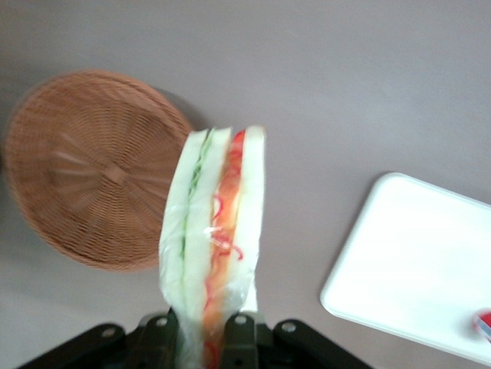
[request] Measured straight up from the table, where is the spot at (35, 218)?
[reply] 0.043 metres.
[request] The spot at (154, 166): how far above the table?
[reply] 0.015 metres.
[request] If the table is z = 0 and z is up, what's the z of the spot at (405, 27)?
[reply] 0.000 metres.
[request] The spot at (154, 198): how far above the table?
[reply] 0.017 metres.
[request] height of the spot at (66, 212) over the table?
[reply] 0.020 metres.
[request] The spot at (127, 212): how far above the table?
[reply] 0.016 metres.
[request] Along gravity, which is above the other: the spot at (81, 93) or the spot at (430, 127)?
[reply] The spot at (81, 93).
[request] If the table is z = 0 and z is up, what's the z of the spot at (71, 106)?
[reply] 0.017 metres.
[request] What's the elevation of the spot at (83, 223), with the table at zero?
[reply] 0.020 metres.
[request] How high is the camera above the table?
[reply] 0.454 metres.
